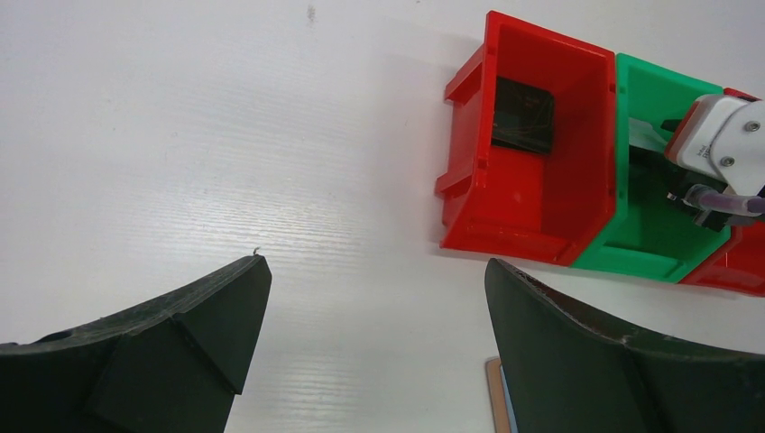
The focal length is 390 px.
Input: Relative to the camera, where is the black card? Axes are x right, y down, z forward; units are centimeters.
Output: (12.5, -9.8, 36.0)
